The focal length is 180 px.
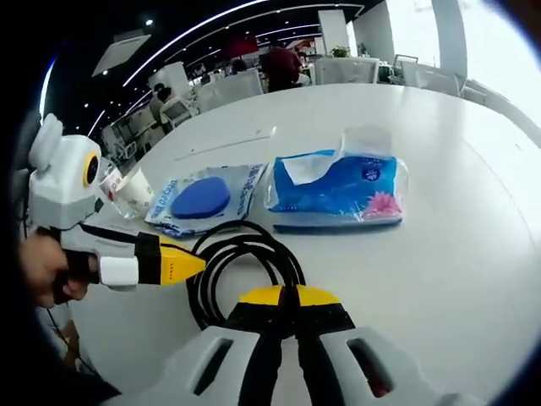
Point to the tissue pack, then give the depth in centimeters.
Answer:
(338, 190), 17.2 centimeters

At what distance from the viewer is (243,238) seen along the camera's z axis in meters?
0.17

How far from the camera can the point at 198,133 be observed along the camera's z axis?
0.57m

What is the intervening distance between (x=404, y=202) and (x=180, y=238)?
28.9cm

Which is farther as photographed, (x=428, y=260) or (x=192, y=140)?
(x=192, y=140)

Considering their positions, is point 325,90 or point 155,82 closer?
point 325,90

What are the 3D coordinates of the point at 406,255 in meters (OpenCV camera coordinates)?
(0.114, 0.047, 0.134)

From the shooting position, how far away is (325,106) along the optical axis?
1.469 feet

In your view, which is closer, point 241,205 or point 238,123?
point 241,205

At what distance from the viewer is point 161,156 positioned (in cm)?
53.0

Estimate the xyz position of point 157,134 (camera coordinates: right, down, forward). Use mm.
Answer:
(-2859, -1628, 3062)

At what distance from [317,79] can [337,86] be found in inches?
11.98

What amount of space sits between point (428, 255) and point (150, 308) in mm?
312

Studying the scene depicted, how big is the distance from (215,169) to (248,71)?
3.421ft

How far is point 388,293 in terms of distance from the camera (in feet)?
0.39

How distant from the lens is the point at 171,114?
221.3cm

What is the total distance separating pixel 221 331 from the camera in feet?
0.20

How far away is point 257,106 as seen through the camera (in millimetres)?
614
